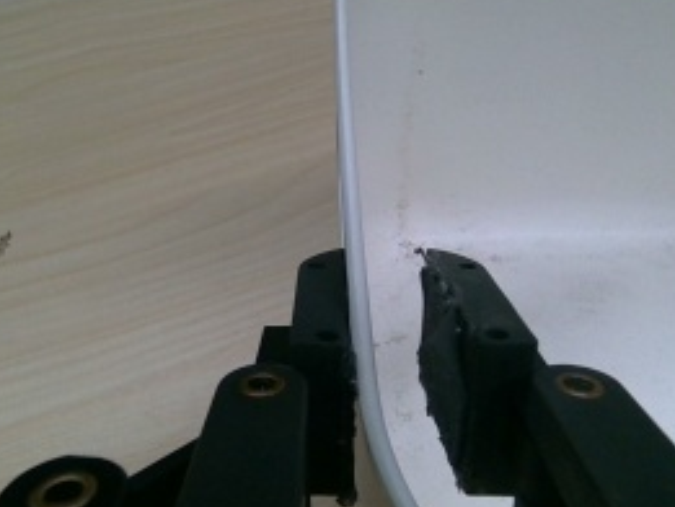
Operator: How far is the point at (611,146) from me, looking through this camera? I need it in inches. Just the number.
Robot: 8.7
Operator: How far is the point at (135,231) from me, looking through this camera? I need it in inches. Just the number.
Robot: 10.5
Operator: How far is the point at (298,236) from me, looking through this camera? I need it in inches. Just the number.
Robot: 10.5
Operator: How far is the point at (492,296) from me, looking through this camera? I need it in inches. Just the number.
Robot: 3.5
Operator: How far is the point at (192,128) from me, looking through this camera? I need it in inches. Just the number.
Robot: 12.2
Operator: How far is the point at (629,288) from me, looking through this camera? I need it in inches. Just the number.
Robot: 8.9
